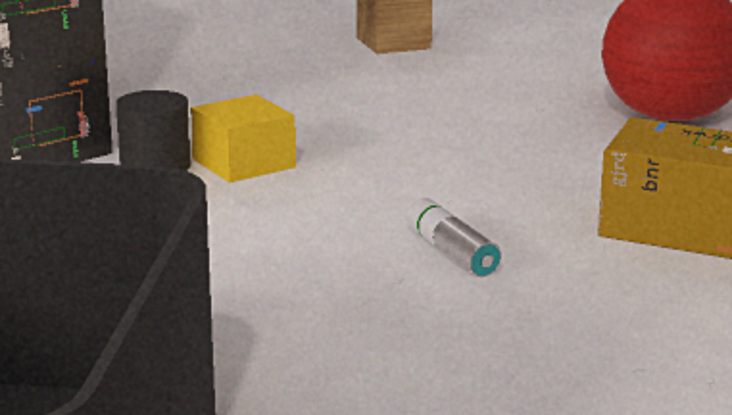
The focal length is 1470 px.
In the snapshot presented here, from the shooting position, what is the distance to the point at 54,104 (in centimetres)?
65.2

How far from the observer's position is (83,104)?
66.1 centimetres

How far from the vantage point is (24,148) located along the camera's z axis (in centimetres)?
64.9

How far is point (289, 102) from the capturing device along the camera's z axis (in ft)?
2.452

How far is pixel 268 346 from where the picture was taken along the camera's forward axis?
0.511m

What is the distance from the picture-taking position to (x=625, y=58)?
69.9 cm

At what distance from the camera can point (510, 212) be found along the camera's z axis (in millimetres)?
620

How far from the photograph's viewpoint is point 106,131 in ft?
2.209

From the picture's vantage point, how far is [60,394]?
475mm
